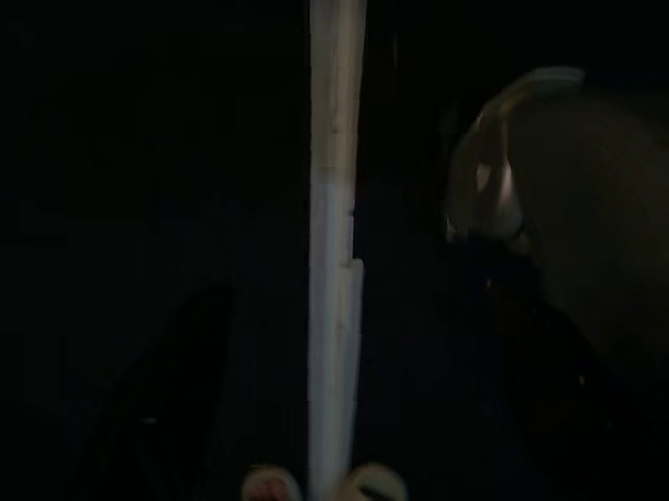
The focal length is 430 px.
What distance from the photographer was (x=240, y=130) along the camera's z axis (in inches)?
19.88

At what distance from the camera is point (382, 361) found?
0.558 m

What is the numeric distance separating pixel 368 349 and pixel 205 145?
32.9 centimetres

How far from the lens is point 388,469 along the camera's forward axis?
0.600m

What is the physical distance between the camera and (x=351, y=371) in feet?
1.853

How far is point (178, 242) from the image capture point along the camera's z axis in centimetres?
54.6

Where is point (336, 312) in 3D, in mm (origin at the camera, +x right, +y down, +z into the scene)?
(-1, 81, 540)

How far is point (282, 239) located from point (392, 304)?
0.159 metres

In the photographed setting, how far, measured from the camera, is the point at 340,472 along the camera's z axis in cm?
58.9

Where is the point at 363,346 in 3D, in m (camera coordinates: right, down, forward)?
(0.034, 0.126, 0.553)

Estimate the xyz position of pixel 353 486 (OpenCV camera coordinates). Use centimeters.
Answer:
(2.3, 32.9, 58.4)

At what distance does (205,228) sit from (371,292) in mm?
224

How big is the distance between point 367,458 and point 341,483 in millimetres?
50

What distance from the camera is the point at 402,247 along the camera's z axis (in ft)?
1.657

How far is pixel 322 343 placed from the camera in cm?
55.7

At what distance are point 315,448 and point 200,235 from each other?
339 millimetres

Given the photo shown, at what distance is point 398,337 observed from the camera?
1.779 ft

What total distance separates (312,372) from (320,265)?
15.6cm
